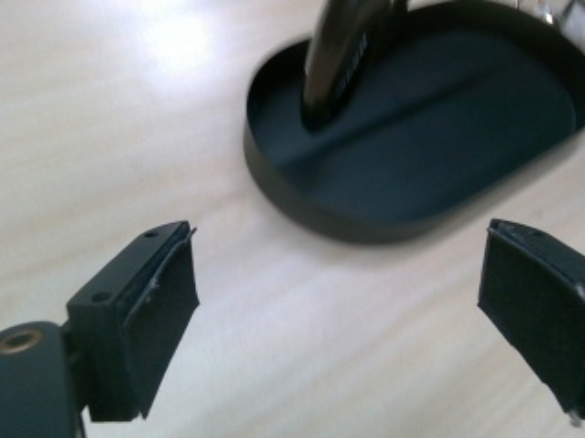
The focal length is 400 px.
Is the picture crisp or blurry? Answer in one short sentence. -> The picture is rather blurry overall.
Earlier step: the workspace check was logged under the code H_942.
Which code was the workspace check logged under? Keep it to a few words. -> Code H_942
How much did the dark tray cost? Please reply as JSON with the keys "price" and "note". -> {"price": null, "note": "The photo can't show what the tray cost."}
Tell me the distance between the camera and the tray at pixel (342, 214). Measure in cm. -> about 20.3 cm
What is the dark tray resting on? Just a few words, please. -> A pale, wood-grained surface
